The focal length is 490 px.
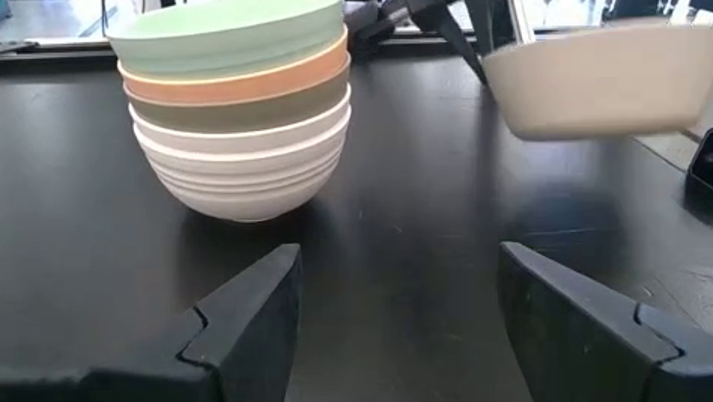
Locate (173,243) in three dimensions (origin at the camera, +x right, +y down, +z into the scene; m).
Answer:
(-0.131, 0.030, 0.350)

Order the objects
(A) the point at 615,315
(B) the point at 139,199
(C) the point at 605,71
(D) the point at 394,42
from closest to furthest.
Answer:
(A) the point at 615,315
(C) the point at 605,71
(B) the point at 139,199
(D) the point at 394,42

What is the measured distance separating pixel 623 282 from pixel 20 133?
56.5cm

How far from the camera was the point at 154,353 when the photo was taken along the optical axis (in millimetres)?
62

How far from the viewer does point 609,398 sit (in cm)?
6.8

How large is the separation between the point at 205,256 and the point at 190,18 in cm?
18.0

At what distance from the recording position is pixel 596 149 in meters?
0.478

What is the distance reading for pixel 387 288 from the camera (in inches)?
12.37

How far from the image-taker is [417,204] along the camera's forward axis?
0.394m

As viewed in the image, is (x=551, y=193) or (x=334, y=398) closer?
(x=334, y=398)

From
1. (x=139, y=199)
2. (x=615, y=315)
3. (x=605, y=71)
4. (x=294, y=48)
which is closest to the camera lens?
(x=615, y=315)

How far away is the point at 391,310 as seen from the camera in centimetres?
29.8

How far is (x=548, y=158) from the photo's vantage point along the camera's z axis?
46.1 centimetres

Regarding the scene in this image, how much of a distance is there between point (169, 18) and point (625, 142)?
442 mm

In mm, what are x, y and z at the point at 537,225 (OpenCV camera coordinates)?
(139, 18, 372)

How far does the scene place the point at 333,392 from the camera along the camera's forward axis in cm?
25.1

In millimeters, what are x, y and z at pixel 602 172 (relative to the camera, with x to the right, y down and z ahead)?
(224, -26, 440)

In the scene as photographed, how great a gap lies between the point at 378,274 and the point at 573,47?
0.633ft

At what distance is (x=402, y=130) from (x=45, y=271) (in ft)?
1.107

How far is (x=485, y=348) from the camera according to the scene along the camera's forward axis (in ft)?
0.901

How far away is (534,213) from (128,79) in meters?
0.306

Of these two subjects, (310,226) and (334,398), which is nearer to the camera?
(334,398)

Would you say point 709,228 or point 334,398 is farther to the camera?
point 709,228
